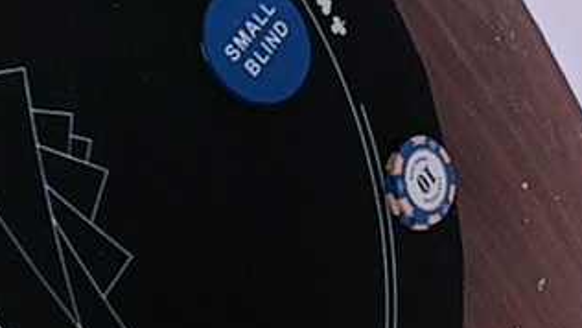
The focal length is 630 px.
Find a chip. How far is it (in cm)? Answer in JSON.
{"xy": [420, 172], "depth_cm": 27.9}
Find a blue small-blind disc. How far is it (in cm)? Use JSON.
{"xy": [256, 43], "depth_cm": 23.4}
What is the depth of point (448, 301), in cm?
28.7
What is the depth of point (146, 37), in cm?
20.7
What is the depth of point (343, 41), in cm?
26.9
